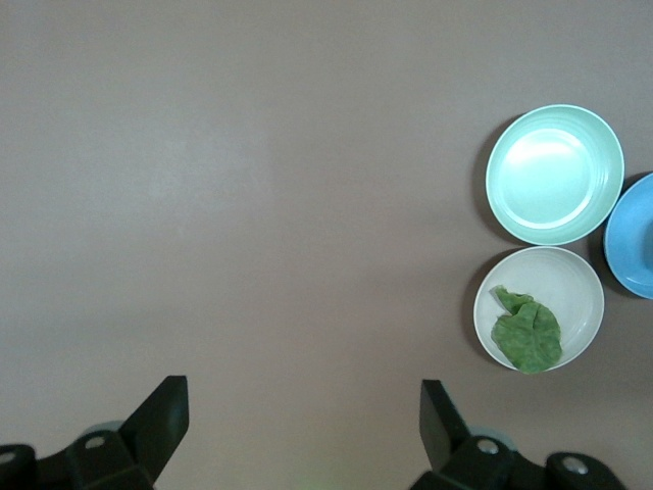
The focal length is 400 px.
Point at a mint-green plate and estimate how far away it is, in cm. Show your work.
Pixel: (554, 179)
Edges: (555, 105), (555, 244)
Size in the image = 244 - 105 = 139 px
Physical size: about 19.7 cm
Distance = focal length * physical size / size in the image = 400 * 19.7 / 139 = 56.7 cm
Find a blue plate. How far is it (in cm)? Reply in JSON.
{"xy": [629, 232], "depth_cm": 58.7}
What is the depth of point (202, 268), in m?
0.607
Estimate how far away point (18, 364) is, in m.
0.631
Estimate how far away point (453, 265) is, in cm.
60.7
